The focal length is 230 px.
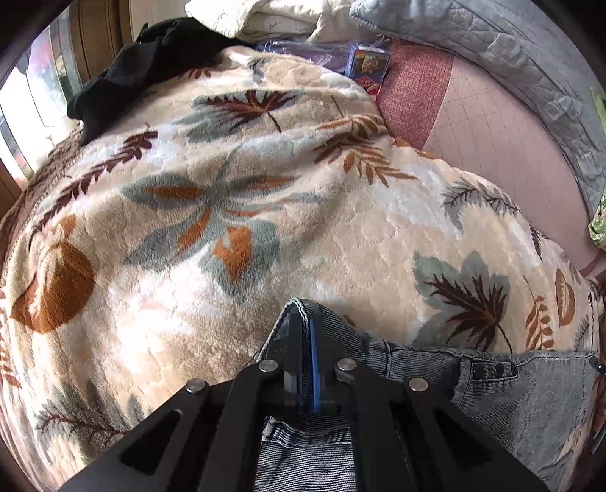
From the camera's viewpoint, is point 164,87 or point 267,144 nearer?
point 267,144

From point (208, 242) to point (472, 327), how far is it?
0.239 m

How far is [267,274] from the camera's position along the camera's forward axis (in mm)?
151

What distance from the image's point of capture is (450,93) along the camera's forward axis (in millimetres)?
225

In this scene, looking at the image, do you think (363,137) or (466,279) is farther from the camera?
(363,137)

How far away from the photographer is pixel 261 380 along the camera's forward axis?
6.9cm

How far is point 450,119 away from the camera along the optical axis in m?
0.251

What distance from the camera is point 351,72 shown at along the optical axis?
26.1 cm

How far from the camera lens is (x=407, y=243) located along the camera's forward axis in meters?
0.196

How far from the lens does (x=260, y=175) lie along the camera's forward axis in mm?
192

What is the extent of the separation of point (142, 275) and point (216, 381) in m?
0.093

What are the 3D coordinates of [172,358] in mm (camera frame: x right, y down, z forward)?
(-75, 57, 111)

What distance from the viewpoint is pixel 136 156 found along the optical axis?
195 mm

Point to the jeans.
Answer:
(503, 394)

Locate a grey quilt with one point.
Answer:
[522, 49]

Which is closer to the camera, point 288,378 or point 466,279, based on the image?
point 288,378

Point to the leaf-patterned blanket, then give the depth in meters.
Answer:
(265, 212), 0.173 meters

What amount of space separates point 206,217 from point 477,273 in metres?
0.265

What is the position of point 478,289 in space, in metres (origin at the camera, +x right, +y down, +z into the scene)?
(0.180, 0.029, 0.185)

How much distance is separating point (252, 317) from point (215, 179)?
117 mm
